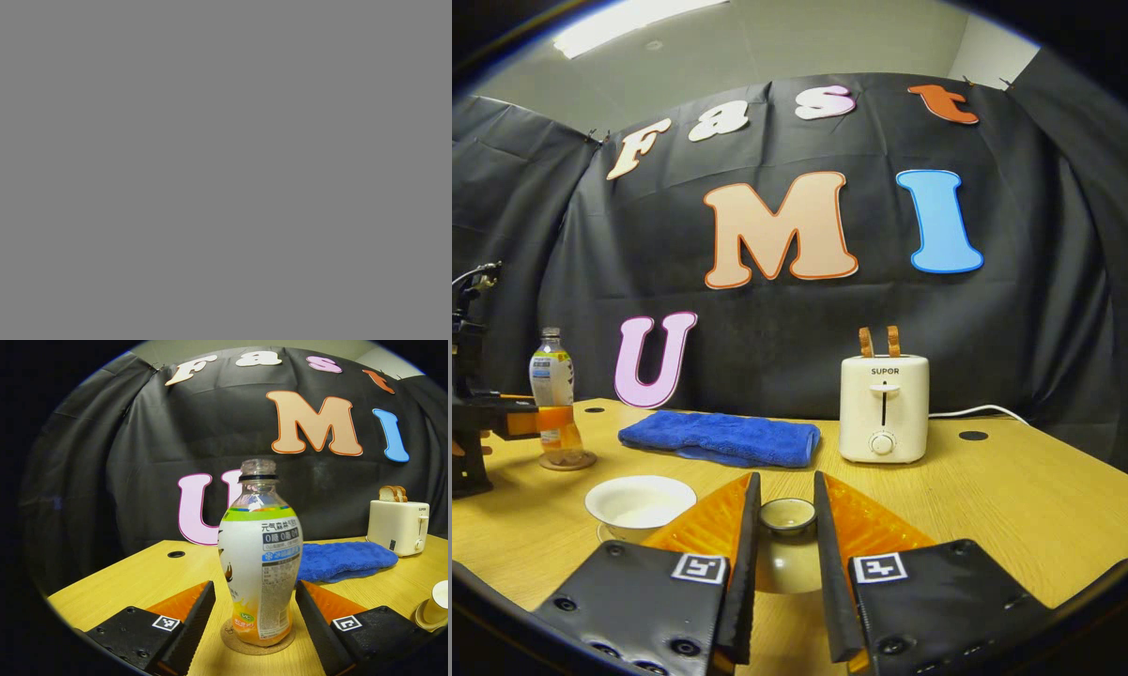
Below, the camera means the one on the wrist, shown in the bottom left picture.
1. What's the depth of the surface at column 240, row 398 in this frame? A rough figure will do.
48 cm.
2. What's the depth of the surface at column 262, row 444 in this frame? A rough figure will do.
49 cm.
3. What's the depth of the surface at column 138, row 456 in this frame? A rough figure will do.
58 cm.
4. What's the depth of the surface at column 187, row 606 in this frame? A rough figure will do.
10 cm.
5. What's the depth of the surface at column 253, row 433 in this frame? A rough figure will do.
49 cm.
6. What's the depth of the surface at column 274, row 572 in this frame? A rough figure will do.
8 cm.
